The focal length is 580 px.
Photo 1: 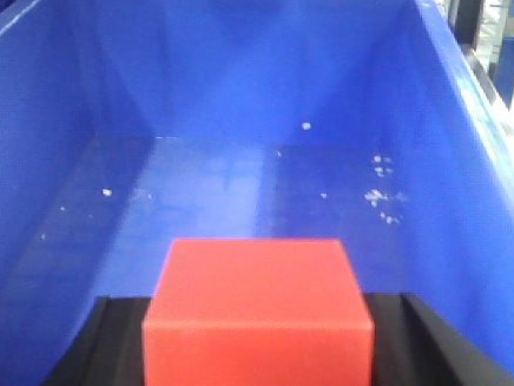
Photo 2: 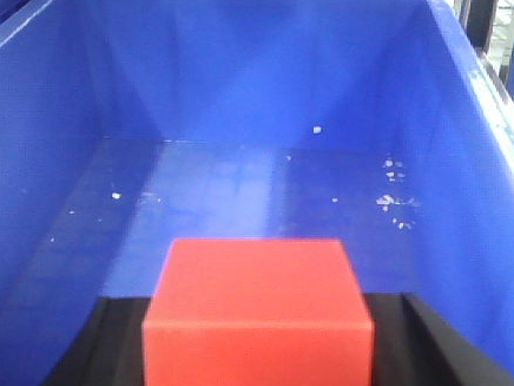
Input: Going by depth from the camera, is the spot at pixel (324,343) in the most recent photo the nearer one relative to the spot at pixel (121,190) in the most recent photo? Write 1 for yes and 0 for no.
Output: 1
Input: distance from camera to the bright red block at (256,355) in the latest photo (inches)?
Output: About 3.3 inches.
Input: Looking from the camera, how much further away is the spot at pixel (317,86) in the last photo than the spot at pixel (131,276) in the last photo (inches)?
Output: The spot at pixel (317,86) in the last photo is farther by 4.4 inches.
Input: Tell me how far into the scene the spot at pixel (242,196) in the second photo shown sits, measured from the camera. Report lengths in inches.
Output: Looks like 21.3 inches.
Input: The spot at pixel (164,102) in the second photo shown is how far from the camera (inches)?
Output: The camera is 23.3 inches from the spot at pixel (164,102) in the second photo shown.
